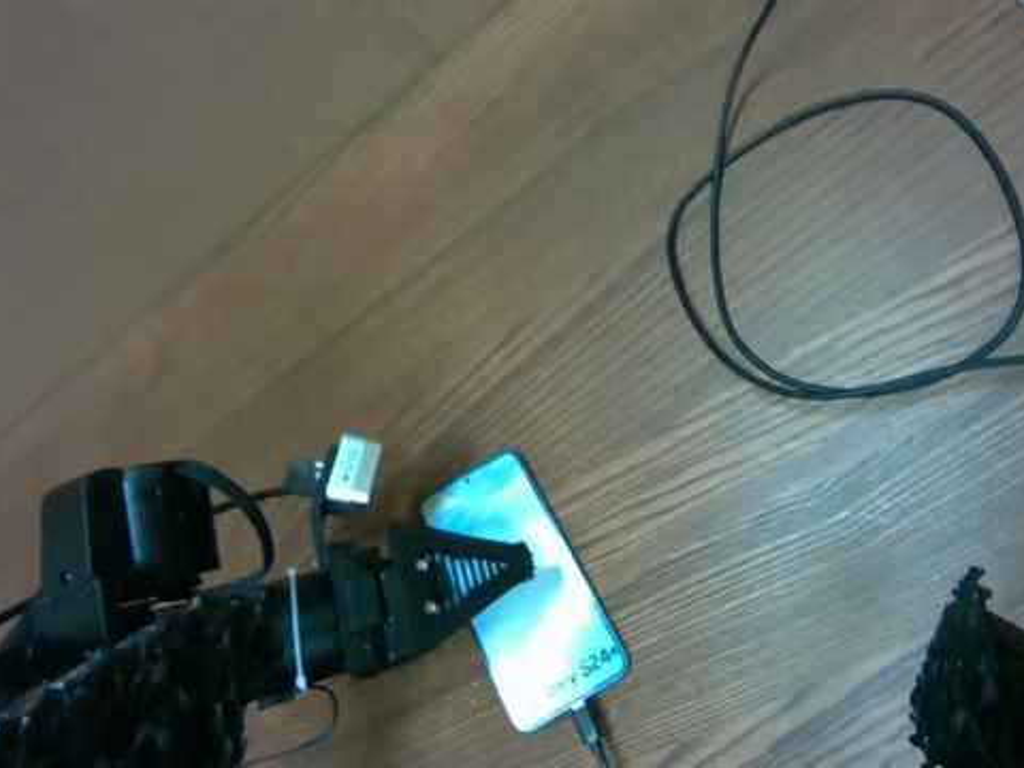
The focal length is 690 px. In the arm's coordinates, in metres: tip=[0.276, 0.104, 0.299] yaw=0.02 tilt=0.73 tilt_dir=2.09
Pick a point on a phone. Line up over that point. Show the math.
Phone: pixel (547, 636)
Going straight down, the gripper lands at: (829, 551)
Offset right in the picture ≈ -0.168 m
Offset up in the picture ≈ -0.055 m
Picture right, in the arm's axes = (cos(yaw), sin(yaw)) = (cos(0.02), sin(0.02)) = (1.000, 0.020)
Picture up, in the arm's axes = (-sin(yaw), cos(yaw)) = (-0.020, 1.000)
Move = offset right * picture right + offset up * picture up = -0.168 * (1.000, 0.020) + (-0.055) * (-0.020, 1.000) = (-0.167, -0.058) m
Goal = tip + move = (0.276, 0.104) + (-0.167, -0.058) = (0.109, 0.046) m
Length of the move = sqrt((-0.167)^2 + (-0.058)^2) = 0.177 m
Lined up already (within 0.02 m)? 0.177 >= 0.02, so no
